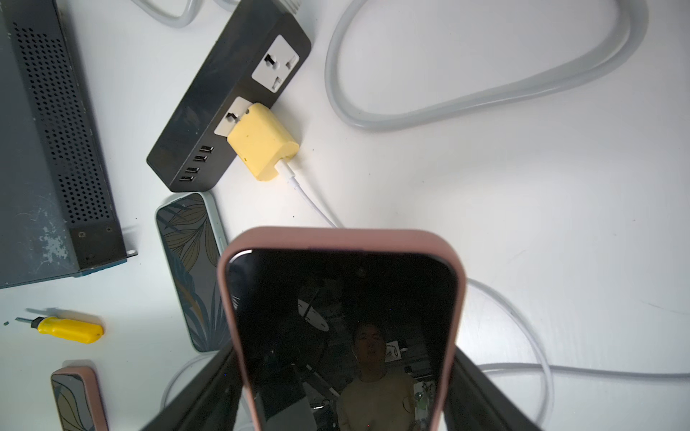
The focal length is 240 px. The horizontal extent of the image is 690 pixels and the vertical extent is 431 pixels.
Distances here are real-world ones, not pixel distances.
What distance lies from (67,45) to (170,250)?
242mm

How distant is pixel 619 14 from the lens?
146 millimetres

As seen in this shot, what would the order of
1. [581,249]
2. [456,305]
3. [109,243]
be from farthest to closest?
[109,243] → [581,249] → [456,305]

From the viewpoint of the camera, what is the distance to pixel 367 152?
19.6 centimetres

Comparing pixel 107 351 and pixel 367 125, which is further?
pixel 107 351

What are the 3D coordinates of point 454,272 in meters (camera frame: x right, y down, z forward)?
(0.032, 0.015, 0.066)

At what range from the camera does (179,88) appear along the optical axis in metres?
0.242

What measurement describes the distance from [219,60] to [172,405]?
0.186 metres

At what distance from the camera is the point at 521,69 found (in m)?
0.162

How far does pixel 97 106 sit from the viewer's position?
0.276 m

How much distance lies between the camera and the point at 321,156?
0.206 m

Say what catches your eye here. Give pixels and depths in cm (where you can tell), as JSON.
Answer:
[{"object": "phone", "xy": [343, 317]}, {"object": "black power strip", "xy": [224, 96], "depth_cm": 17.3}, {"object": "yellow charger", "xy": [263, 147], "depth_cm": 19.0}]

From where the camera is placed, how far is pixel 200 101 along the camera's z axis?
177mm

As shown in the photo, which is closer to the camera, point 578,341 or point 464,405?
point 464,405

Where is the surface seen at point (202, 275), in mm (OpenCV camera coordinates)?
(-136, 59, 240)

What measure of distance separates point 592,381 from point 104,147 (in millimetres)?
491

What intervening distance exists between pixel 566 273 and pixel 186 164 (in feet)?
0.936

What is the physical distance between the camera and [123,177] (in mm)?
273
